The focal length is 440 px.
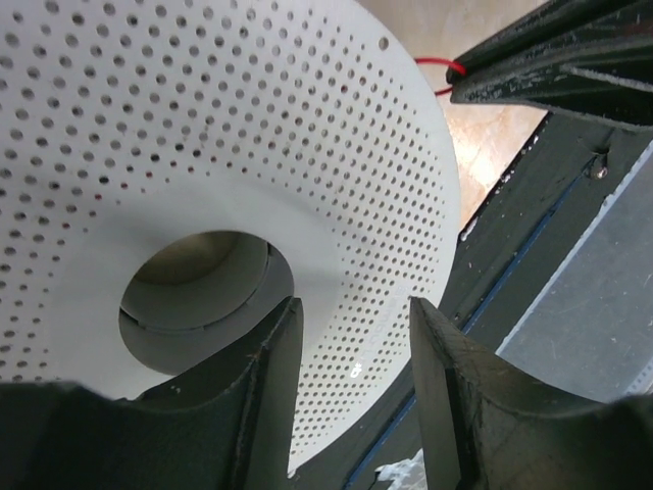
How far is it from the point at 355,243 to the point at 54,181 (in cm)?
9.0

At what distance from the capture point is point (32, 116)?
0.327 feet

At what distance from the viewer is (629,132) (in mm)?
306

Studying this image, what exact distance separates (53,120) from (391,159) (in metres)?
0.094

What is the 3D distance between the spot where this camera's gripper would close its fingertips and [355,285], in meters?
0.018

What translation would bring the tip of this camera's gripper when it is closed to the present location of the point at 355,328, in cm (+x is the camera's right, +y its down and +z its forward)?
(0.2, 1.4, 2.8)

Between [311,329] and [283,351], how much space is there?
6.5 cm

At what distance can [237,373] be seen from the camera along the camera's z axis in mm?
82

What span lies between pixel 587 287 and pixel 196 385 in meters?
0.403

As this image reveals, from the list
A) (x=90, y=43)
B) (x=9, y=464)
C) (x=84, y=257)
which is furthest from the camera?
(x=84, y=257)

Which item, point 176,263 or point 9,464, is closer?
point 9,464

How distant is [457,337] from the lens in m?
0.100

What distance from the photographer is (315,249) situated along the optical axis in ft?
0.493

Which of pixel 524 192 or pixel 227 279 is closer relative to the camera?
pixel 227 279

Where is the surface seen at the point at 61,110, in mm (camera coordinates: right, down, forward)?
(-59, -30, 101)

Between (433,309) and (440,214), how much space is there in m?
0.057

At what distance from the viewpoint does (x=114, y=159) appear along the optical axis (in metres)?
0.110

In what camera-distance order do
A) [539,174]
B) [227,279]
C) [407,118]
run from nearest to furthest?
[407,118]
[227,279]
[539,174]

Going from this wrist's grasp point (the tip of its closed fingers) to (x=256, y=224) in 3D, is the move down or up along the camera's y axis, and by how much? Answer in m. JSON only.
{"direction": "up", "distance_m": 0.026}

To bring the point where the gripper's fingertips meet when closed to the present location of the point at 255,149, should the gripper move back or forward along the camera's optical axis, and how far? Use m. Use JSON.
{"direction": "back", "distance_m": 0.024}

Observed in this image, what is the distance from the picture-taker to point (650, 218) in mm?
383

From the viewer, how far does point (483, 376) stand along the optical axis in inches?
3.04

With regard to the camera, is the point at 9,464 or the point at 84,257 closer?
the point at 9,464

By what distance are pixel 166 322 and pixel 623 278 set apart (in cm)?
42.5

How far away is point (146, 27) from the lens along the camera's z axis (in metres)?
0.101

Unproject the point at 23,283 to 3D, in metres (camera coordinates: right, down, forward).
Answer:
(-0.075, 0.010, 0.114)

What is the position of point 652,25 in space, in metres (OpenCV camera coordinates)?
(0.088, -0.060, 0.112)
